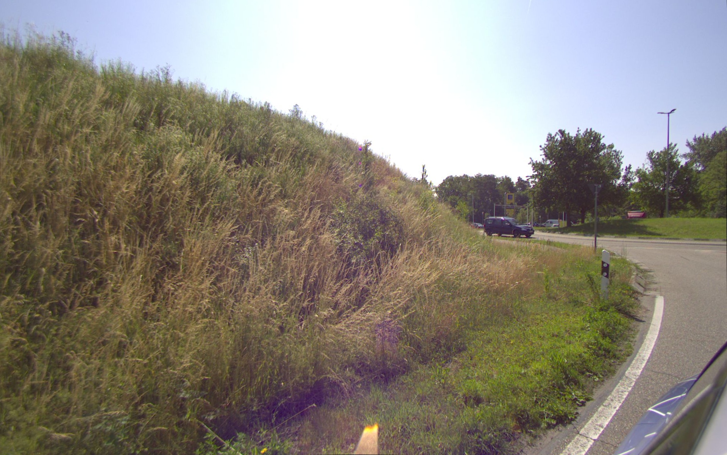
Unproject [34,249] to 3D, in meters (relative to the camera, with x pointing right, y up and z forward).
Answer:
(-3.36, -0.26, 3.90)

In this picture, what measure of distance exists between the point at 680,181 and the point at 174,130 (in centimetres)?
5215

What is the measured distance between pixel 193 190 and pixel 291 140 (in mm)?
3347

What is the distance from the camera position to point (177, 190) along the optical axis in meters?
5.88

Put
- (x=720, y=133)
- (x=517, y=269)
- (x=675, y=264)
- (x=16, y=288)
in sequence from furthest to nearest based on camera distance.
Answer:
(x=720, y=133), (x=675, y=264), (x=517, y=269), (x=16, y=288)

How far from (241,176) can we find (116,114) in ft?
7.60

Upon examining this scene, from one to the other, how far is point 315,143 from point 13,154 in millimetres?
7136

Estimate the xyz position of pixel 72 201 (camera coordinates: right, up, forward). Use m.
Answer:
(-3.75, 0.27, 4.93)

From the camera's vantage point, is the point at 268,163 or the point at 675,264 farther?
the point at 675,264

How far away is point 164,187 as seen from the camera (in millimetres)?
5761

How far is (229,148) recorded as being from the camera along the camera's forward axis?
26.8 feet

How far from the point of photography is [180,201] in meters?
6.09

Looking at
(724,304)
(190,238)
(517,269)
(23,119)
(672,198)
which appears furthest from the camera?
(672,198)

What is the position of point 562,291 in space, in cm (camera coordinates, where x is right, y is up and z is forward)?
(457, -148, 841)

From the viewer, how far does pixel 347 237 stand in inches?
244

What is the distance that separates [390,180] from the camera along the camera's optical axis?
46.1 feet

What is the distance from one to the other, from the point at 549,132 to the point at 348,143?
32.3m

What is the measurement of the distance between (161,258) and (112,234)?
708mm

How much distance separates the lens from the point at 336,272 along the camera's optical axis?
5567mm

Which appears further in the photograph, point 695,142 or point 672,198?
point 695,142

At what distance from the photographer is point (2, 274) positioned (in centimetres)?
389

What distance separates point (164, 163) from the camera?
594 centimetres

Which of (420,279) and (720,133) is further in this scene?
(720,133)
